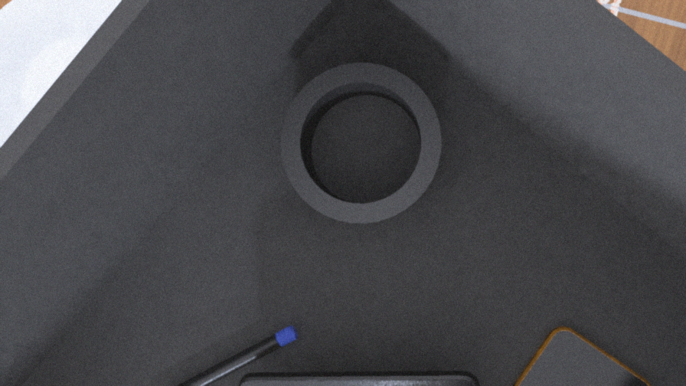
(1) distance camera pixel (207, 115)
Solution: Close to 42 cm.
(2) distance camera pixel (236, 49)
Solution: Close to 38 cm.
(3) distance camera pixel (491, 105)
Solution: Close to 47 cm.
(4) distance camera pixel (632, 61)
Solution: Close to 25 cm.
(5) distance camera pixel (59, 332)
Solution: Close to 48 cm.
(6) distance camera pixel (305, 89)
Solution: Close to 44 cm.
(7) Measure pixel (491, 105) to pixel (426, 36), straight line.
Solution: About 7 cm apart.
